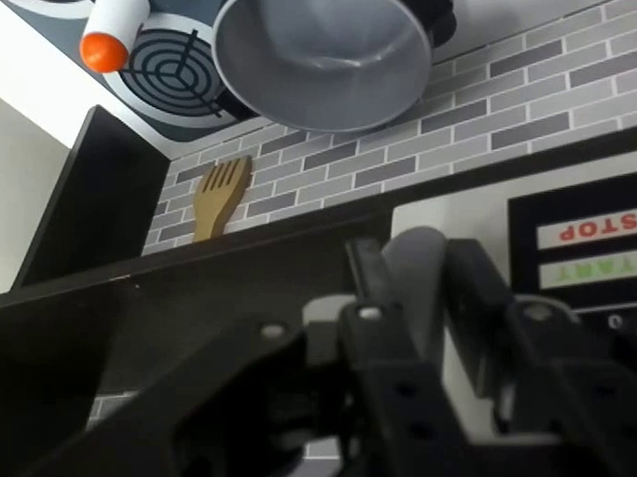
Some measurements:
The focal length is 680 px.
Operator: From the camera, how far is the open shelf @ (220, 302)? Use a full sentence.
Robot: The open shelf @ (220, 302) sits 322 millimetres from the camera.
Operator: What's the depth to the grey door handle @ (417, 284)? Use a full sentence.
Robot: Judging by eye, the grey door handle @ (417, 284) is 161 millimetres from the camera.
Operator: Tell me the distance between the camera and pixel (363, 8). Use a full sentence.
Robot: The distance between the lens and pixel (363, 8) is 418 millimetres.
